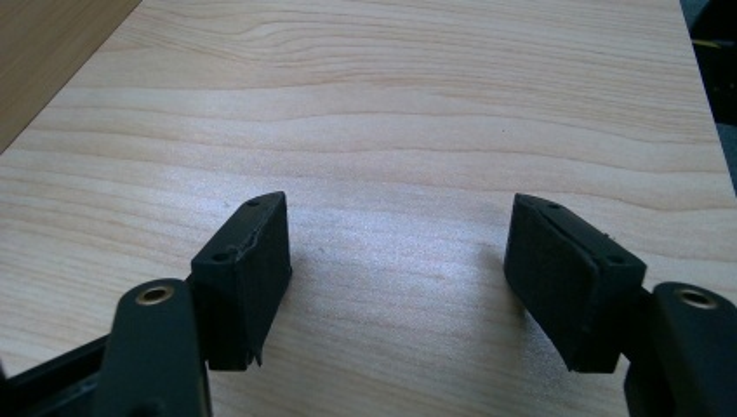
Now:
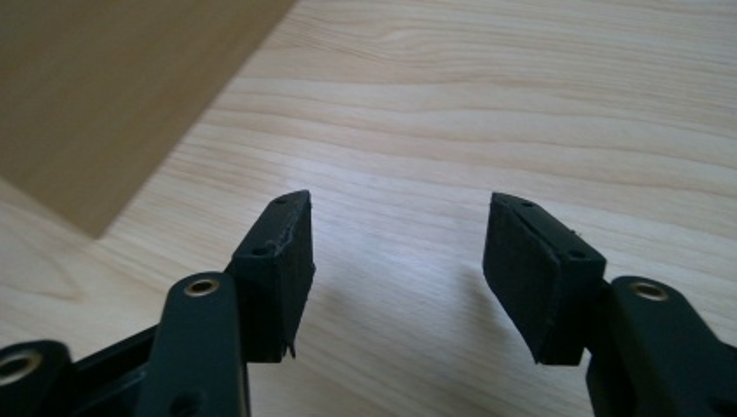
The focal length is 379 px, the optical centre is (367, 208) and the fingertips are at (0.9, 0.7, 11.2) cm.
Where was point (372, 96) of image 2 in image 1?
[231, 104]
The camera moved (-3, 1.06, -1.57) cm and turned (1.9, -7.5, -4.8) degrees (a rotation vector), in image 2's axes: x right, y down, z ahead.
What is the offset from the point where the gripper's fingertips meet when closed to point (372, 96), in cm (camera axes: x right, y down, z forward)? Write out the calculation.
Match in image 1: (231, 104)
Lens distortion: small
Without the rotation = (231, 104) rotated by (-1.9, 7.5, 4.8) degrees = (294, 112)
Shift in x = 294 - 372 = -78 px
Pixels from centre = 294 - 367 = -73 px
Depth = (focal length * move right - pixels from centre * move ahead) / shift = (379 * (-3) - (-73) * (-1.57)) / (-78) = (-1137 - 114.61) / (-78) = -1251.61 / (-78) = 16.0 cm
Right of the camera = (x - centre x) * depth / focal length = (372 - 367) * 16.0 / 379 = 0.2 cm
Down from the camera = (y - centre y) * depth / focal length = (96 - 208) * 16.0 / 379 = -4.7 cm
From the fingertips = (right, down, depth) - fingertips = (0.2, -4.7, 16.0) - (0.9, 0.7, 11.2) = (-0.7, -5.4, 4.8) cm
Is that point where the fingertips would close? no
